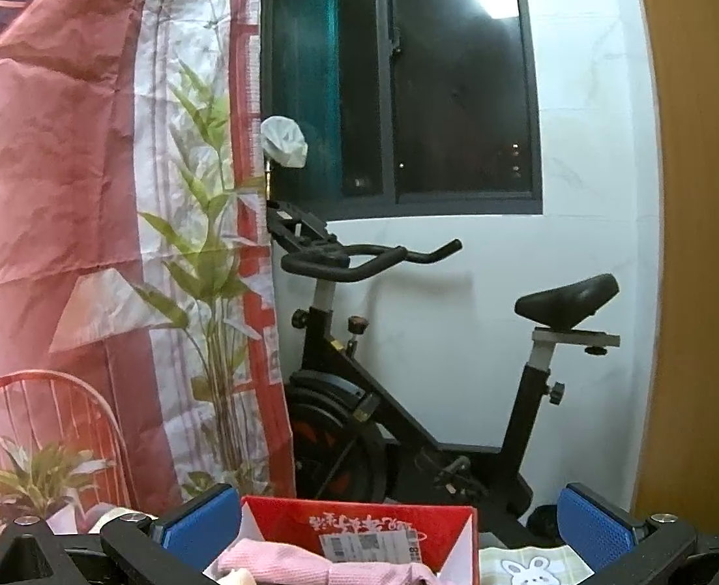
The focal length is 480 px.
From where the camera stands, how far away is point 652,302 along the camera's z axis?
3.241 ft

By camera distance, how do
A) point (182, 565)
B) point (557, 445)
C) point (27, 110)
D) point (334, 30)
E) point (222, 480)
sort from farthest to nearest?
point (334, 30)
point (557, 445)
point (222, 480)
point (27, 110)
point (182, 565)

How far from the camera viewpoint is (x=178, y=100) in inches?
37.14

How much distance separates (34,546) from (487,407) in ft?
4.763

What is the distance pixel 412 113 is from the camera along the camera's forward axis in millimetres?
1574

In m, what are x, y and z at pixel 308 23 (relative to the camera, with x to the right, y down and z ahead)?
(-0.224, -1.113, 1.781)

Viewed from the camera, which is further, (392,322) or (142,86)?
(392,322)

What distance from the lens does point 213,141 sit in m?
1.040

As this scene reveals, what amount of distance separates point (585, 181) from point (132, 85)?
1.134 m

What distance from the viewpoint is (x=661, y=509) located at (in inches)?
25.96

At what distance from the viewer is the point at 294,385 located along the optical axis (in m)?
1.358

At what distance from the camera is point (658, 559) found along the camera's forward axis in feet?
0.199

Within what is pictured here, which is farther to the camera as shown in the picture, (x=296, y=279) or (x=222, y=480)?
(x=296, y=279)

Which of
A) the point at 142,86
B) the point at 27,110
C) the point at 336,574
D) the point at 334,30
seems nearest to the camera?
the point at 336,574

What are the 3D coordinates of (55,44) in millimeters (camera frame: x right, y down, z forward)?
(-534, -459, 653)

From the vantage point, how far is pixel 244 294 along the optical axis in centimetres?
113.9

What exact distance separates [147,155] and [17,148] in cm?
29.0

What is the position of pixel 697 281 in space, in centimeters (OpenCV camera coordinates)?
(50.2, -3.7, 60.7)

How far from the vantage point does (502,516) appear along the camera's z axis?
1.131 m

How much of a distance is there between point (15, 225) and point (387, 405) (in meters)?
0.981

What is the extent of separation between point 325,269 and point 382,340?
22.31 inches

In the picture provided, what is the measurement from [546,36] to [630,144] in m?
0.397
